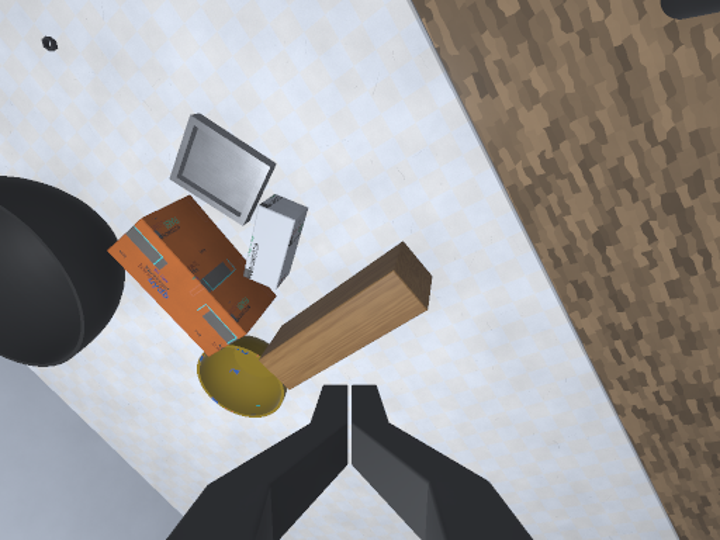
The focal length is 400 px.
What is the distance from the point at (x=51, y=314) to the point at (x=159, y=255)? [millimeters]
209
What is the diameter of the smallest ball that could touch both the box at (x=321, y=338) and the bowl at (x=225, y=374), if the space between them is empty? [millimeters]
10
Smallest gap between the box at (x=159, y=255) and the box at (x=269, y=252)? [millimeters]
11
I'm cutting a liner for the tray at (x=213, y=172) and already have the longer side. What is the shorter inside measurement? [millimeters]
52
